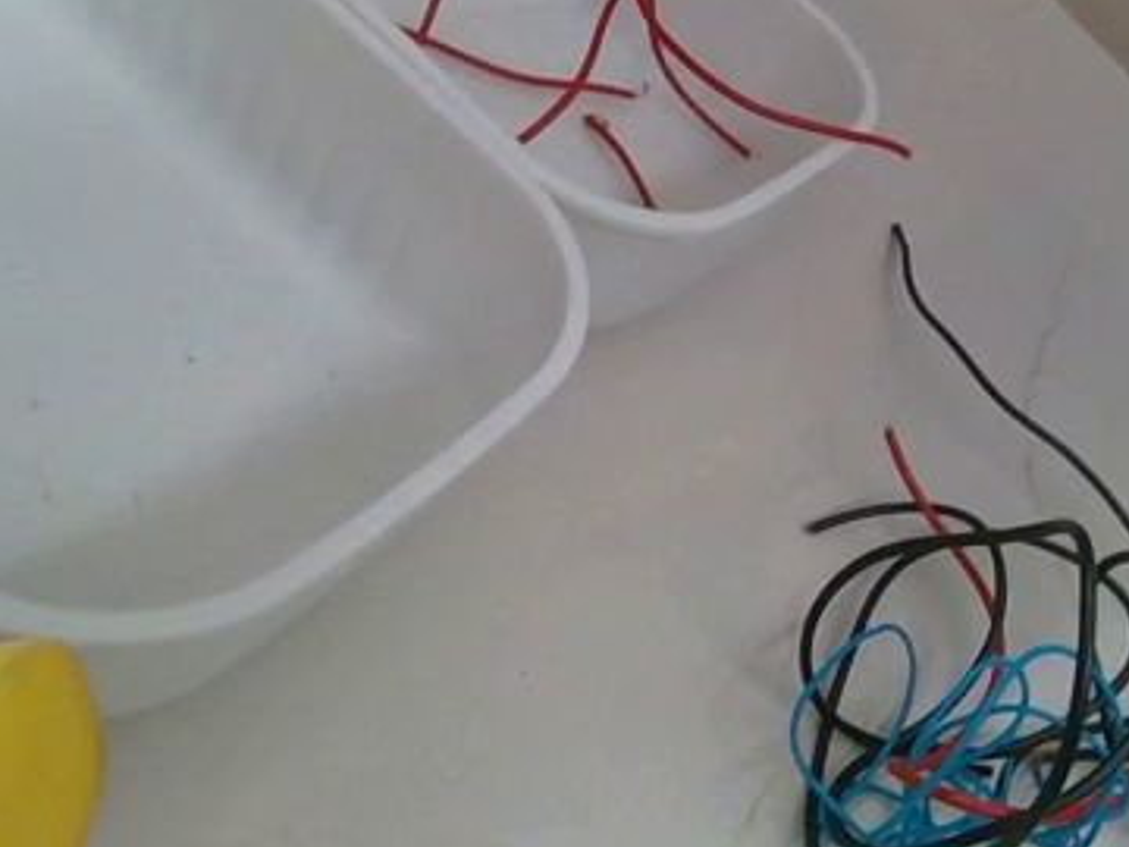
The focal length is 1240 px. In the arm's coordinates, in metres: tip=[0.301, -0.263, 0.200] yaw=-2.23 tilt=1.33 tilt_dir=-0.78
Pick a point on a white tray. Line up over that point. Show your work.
White tray: pixel (114, 283)
Spot straight below the gripper: below the image
Gap right in the image ~ -0.081 m
Gap up in the image ~ 0.178 m
Image right, in the arm's axes = (cos(yaw), sin(yaw)) = (cos(-2.23), sin(-2.23)) = (-0.612, -0.790)
Image up, in the arm's axes = (-sin(yaw), cos(yaw)) = (0.790, -0.612)
Move = gap right * image right + gap up * image up = -0.081 * (-0.612, -0.790) + 0.178 * (0.790, -0.612) = (0.190, -0.045) m
New position = tip + move = (0.301, -0.263) + (0.190, -0.045) = (0.491, -0.308) m
Distance to move = sqrt(0.190**2 + (-0.045)**2) = 0.195 m
Lined up before moving (within 0.02 m)? 0.195 >= 0.02, so no
